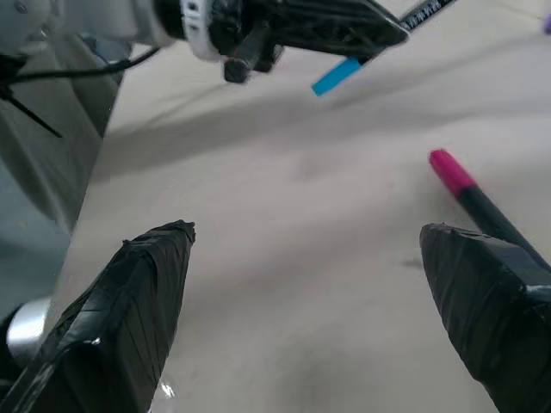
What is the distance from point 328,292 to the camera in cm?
14.4

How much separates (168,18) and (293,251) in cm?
15.7

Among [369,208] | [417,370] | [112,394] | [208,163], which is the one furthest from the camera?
[208,163]

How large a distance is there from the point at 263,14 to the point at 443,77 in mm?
134

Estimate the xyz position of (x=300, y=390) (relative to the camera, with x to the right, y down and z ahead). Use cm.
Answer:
(1.1, 6.6, 12.1)

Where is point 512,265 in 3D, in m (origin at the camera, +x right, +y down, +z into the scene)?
(0.048, 0.012, 0.067)

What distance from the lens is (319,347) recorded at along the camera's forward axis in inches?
5.12

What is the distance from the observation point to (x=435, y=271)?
3.58 inches

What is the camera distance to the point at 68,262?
7.76 inches

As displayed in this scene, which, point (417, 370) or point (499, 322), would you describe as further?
point (417, 370)

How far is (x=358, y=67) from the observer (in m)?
0.193

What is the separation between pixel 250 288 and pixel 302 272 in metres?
0.024

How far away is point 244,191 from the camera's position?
200mm

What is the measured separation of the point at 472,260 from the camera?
7.4 cm

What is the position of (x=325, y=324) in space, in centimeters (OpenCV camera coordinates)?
(2.2, 4.7, 13.5)

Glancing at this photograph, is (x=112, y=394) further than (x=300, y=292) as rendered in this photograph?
No

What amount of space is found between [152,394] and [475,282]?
0.073 meters

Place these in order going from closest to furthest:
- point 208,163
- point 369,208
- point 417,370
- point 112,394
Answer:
point 112,394
point 417,370
point 369,208
point 208,163

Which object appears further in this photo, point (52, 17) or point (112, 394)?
point (52, 17)

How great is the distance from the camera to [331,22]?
0.174 m

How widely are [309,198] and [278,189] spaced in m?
0.020

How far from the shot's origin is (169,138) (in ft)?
0.864
